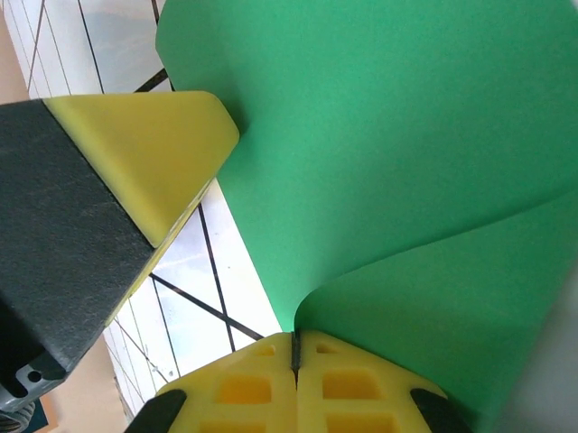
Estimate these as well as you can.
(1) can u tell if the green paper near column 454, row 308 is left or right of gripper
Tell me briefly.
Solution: Right, no doubt.
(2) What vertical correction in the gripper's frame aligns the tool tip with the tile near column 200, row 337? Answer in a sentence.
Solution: It's 66 millimeters down.
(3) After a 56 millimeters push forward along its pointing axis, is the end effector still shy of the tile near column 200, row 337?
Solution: yes
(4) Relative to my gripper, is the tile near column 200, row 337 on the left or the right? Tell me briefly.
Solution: Going by the photo, left.
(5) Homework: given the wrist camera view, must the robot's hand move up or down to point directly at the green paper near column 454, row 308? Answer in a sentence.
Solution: I'd say up.
